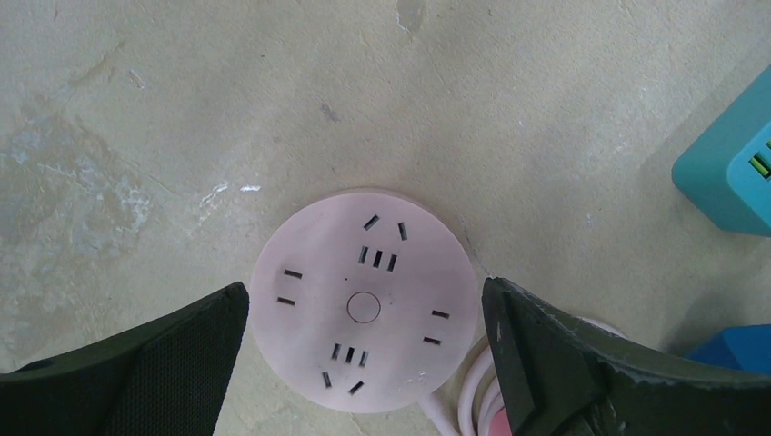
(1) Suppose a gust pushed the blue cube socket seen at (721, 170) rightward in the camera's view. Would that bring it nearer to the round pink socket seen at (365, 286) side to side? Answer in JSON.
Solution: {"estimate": "no"}
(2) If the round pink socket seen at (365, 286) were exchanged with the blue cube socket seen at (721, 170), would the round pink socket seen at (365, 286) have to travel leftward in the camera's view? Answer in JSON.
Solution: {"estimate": "no"}
